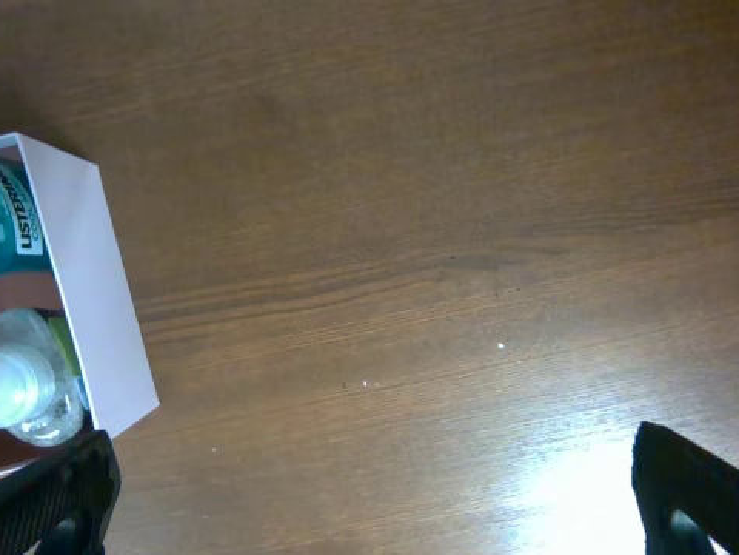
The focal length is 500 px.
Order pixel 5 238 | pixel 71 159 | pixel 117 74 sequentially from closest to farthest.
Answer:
pixel 5 238
pixel 71 159
pixel 117 74

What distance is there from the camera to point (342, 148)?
1.253ft

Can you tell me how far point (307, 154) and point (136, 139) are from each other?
13.1 cm

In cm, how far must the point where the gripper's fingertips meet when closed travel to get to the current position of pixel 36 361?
24.3

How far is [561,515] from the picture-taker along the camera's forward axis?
395 mm

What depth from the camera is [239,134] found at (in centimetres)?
37.8

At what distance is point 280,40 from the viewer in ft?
1.242

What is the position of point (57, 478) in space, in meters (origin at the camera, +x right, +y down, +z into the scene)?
(-0.046, 0.030, 0.072)

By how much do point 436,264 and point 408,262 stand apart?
21 millimetres

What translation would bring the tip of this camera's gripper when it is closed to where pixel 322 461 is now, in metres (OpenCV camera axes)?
(-0.034, 0.108, 0.291)

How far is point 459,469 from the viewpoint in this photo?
391 millimetres

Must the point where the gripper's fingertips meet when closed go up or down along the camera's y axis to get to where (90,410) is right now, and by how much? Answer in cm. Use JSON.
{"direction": "down", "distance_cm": 4.3}

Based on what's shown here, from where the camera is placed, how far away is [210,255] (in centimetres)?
37.9

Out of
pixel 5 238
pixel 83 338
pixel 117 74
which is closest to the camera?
pixel 5 238

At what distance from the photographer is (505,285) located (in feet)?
1.277

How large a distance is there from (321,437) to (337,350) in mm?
68

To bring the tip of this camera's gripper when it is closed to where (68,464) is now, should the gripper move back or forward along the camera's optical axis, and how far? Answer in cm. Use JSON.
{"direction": "back", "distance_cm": 1.8}

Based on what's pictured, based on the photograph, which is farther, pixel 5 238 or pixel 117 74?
pixel 117 74

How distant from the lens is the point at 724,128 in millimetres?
394

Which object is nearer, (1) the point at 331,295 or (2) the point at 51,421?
(2) the point at 51,421

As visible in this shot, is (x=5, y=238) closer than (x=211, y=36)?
Yes

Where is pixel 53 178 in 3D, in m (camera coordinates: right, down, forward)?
(-0.200, -0.063, 0.307)

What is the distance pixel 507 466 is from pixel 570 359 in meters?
0.096

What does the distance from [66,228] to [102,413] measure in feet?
0.384

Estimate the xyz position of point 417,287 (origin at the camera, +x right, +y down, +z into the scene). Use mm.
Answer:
(37, 8, 386)

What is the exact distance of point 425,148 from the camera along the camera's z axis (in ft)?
1.262

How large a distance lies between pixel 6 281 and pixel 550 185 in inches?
16.72
